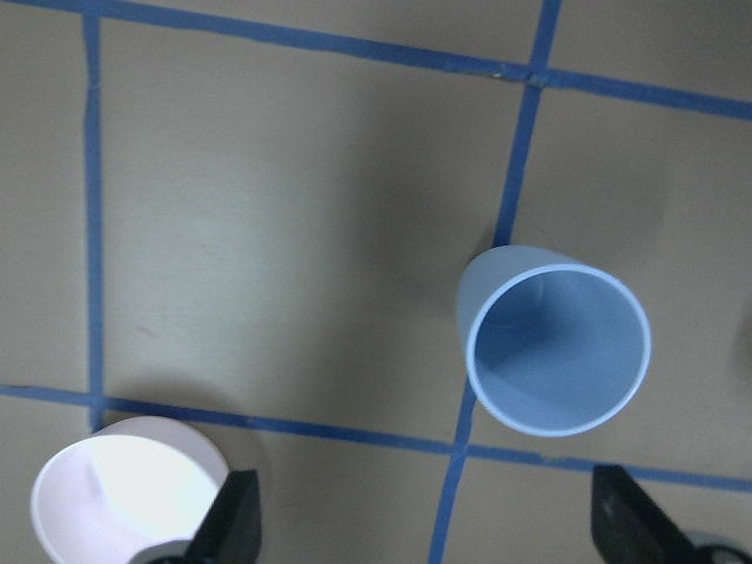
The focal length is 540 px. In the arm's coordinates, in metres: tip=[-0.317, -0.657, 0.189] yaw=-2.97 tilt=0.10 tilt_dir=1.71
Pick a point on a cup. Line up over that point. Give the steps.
Cup: at (555, 334)
Going straight down, the gripper lands at: (401, 314)
Error right in the image ≈ 0.085 m
Error up in the image ≈ -0.004 m
Image right, in the arm's axes = (cos(yaw), sin(yaw)) = (cos(-2.97), sin(-2.97)) = (-0.985, -0.171)
Image up, in the arm's axes = (-sin(yaw), cos(yaw)) = (0.171, -0.985)
Move = error right × image right + error up × image up = 0.085 × (-0.985, -0.171) + (-0.004) × (0.171, -0.985) = (-0.084, -0.011) m
Goal = tip + move = (-0.317, -0.657) + (-0.084, -0.011) = (-0.401, -0.668) m
Distance to move = √((-0.084)² + (-0.011)²) = 0.085 m
Lined up to begin with (within 0.02 m)? 0.085 ≥ 0.02, so no
